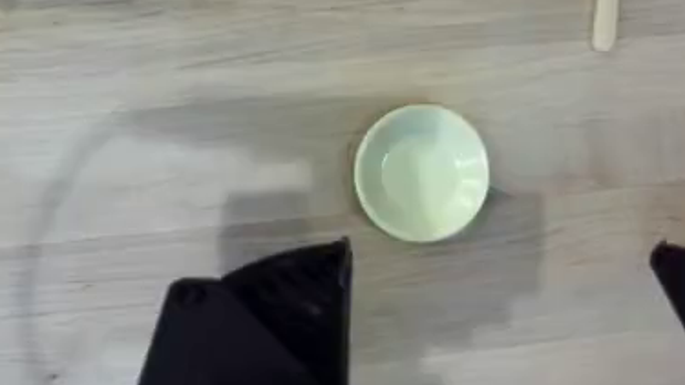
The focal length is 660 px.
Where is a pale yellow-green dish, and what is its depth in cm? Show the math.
Pixel: (422, 161)
Opposite edges: (421, 104), (421, 241)
Apparent span = 241 - 104 = 137 px
Physical span ~ 8.0 cm
Distance from the camera = focal length * physical span / apparent span = 660 * 8.0 / 137 = 38.5 cm
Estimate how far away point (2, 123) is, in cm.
36.7
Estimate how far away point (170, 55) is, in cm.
37.7
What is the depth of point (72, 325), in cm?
37.7
